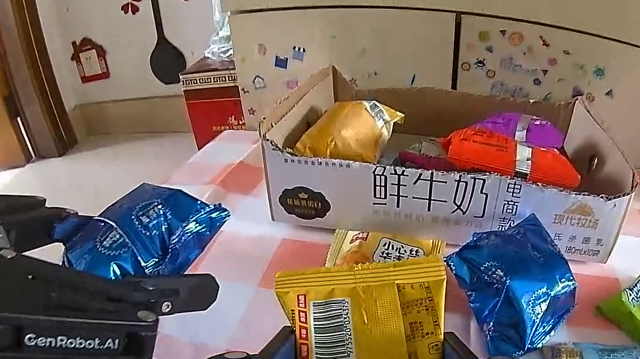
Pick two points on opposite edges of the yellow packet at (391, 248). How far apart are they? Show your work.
Actual size: about 8.5 cm
Endpoints: (330, 248), (443, 248)
Size in pixels = 443 - 330 = 113 px
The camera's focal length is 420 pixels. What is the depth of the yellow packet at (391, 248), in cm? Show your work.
Depth = focal length * actual size / size in pixels = 420 * 8.5 / 113 = 31.6 cm
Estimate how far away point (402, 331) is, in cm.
13.7
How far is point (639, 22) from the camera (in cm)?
32.7
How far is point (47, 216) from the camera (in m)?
0.167
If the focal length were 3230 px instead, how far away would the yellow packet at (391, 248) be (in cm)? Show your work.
Depth = focal length * actual size / size in pixels = 3230 * 8.5 / 113 = 243.0 cm
